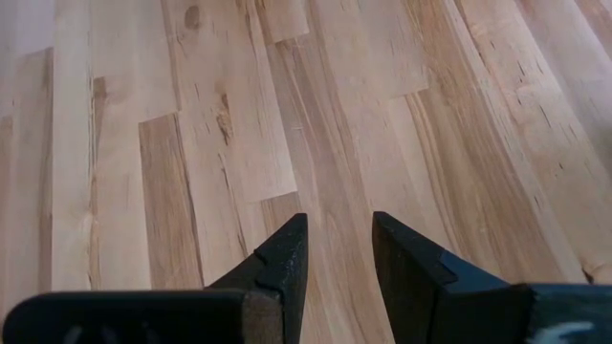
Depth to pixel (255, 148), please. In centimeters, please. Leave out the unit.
26.5
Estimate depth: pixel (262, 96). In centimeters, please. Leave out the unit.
27.7
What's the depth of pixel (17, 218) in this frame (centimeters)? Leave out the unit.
27.7
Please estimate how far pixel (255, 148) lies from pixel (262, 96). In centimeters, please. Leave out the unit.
5.0
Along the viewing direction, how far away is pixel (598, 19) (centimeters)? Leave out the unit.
25.4
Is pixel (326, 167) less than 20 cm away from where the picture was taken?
no
